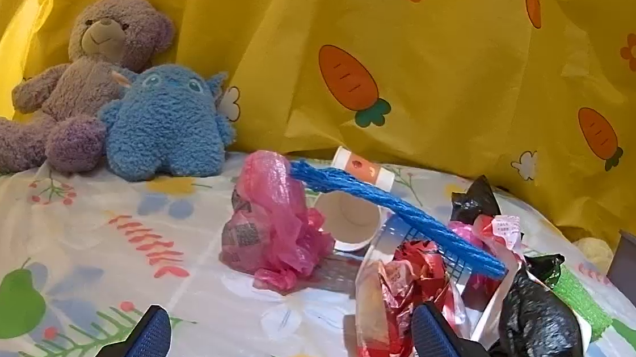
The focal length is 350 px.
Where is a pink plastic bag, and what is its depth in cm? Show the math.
Position in the image: (274, 239)
Opposite edges: (265, 287), (294, 179)
Apparent span = √((294 - 265)² + (287 - 179)²) = 112 px
Real span ≈ 8.8 cm
Distance from the camera = focal length × real span / apparent span = 350 × 8.8 / 112 = 27.5 cm
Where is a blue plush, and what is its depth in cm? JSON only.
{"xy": [164, 124], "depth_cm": 42.6}
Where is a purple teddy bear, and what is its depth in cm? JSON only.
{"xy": [117, 33], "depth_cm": 46.1}
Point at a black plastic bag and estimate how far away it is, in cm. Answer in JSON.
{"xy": [476, 202], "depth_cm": 32.1}
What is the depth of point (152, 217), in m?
0.344
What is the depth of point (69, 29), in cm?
49.2
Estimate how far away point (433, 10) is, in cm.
45.7
